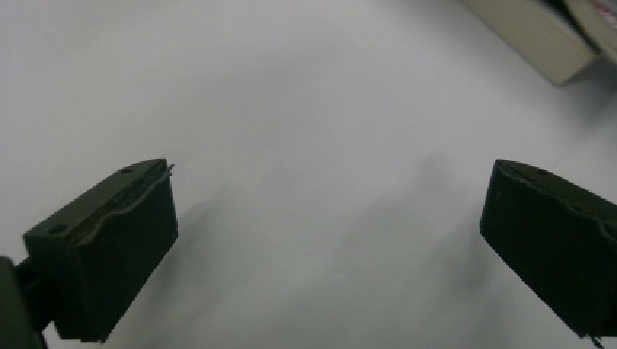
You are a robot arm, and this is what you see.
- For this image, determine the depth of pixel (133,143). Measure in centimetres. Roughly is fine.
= 12
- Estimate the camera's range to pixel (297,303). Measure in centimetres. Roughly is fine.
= 10
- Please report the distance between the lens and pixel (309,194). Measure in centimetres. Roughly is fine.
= 11
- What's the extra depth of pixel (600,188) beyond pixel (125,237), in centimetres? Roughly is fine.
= 5
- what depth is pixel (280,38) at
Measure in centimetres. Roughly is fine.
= 14
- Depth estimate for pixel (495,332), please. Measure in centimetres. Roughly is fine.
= 10
